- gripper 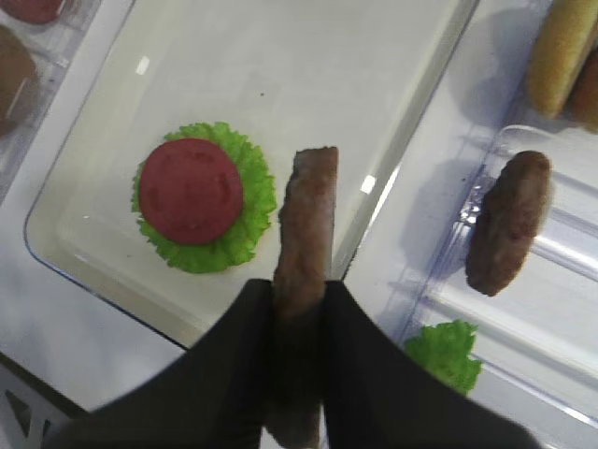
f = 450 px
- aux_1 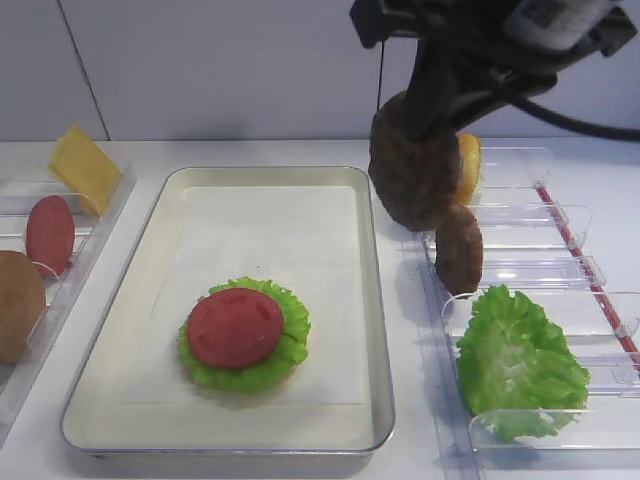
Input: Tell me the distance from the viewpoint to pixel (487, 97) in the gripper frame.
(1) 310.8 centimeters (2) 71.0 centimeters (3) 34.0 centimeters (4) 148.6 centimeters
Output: 3
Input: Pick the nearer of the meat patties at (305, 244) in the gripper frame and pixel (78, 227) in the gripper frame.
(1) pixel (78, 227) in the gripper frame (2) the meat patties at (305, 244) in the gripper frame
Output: 2
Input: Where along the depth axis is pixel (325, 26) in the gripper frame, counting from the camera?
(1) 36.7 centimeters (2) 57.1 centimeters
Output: 1
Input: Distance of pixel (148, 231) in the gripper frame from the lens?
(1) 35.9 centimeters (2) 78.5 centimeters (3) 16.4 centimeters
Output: 1
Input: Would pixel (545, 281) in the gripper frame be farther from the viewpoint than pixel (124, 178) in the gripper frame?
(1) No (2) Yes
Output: 1
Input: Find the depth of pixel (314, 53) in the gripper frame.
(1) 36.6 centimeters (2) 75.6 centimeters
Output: 1
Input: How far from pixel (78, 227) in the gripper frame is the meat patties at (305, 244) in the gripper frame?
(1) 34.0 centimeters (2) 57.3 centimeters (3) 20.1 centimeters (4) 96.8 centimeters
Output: 1
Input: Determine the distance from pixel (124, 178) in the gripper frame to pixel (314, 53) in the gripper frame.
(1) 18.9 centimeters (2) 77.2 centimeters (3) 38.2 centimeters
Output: 1
